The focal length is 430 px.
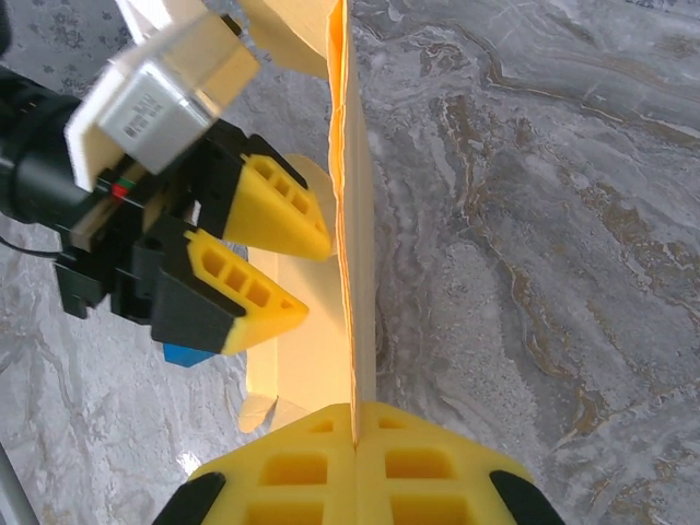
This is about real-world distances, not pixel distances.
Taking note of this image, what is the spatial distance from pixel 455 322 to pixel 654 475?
15.5cm

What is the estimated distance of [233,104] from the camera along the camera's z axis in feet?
1.632

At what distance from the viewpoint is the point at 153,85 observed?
12.7cm

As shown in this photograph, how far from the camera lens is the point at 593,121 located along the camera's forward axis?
36.9cm

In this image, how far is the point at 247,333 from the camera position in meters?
0.175

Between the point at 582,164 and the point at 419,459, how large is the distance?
0.358 metres

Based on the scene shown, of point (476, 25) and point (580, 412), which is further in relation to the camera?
point (476, 25)

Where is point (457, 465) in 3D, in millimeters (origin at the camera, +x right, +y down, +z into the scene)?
(16, 31, 65)

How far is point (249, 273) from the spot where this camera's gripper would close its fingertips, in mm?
100

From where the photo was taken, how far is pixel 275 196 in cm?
20.7

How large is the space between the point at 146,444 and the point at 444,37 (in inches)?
19.29

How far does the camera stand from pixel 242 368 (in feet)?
1.195

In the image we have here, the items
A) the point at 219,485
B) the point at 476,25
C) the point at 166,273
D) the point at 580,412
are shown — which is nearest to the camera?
the point at 219,485

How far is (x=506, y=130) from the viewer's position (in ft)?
1.273

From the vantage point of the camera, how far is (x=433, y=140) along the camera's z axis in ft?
1.329

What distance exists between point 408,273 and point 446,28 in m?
0.285

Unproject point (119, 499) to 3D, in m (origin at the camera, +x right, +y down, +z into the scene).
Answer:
(-0.190, 0.194, 0.347)

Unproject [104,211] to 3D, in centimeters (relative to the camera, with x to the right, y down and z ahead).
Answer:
(-9.4, -2.0, 16.2)

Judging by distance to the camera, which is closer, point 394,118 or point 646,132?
point 646,132

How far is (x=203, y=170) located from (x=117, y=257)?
5.8 centimetres

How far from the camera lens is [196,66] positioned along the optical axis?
129 millimetres

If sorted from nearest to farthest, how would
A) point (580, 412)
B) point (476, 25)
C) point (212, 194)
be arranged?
point (212, 194) → point (580, 412) → point (476, 25)

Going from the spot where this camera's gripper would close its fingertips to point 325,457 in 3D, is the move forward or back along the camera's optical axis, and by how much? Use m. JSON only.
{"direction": "back", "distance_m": 0.023}

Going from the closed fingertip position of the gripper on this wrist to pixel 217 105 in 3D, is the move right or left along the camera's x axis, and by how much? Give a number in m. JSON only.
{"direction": "left", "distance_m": 0.043}

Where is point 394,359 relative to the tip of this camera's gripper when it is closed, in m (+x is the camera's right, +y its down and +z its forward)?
(0.032, 0.040, 0.242)

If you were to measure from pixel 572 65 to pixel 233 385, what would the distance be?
16.70 inches

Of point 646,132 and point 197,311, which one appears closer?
point 197,311
